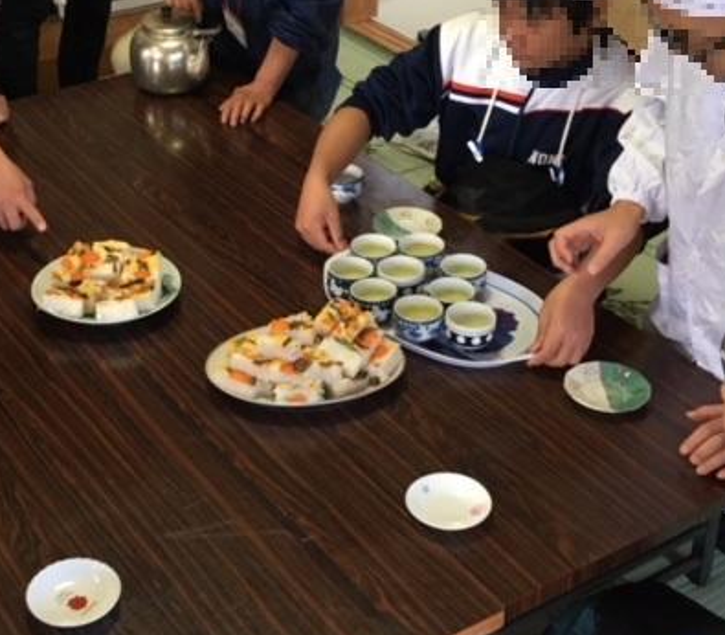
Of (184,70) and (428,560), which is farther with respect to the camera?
(184,70)

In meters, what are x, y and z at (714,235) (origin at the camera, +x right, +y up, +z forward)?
(0.51, 0.12, 1.79)

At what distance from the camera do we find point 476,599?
1.28 meters

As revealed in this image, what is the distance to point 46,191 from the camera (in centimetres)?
199

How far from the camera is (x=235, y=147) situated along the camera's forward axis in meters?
2.15

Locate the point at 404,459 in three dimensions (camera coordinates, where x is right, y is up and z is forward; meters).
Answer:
(0.05, -0.17, 1.45)

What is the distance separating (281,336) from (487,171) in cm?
78

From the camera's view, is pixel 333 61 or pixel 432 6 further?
pixel 432 6

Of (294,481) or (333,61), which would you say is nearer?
(294,481)

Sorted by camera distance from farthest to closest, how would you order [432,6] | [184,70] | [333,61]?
[432,6]
[333,61]
[184,70]

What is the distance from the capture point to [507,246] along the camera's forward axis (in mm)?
1862

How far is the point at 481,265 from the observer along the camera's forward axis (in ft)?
5.78

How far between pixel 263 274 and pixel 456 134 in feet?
1.96

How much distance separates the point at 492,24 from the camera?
6.69 ft

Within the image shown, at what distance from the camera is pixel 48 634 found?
47.8 inches

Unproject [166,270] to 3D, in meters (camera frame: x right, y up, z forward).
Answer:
(-0.29, 0.07, 1.75)

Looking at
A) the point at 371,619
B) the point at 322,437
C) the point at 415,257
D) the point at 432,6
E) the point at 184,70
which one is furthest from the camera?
the point at 432,6

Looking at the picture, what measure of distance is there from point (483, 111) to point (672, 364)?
694 mm

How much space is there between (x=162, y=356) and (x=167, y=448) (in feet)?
0.63

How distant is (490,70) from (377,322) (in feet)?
2.18

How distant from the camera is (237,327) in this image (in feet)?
5.47

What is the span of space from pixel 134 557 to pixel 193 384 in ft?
1.02

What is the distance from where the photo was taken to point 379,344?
5.15ft
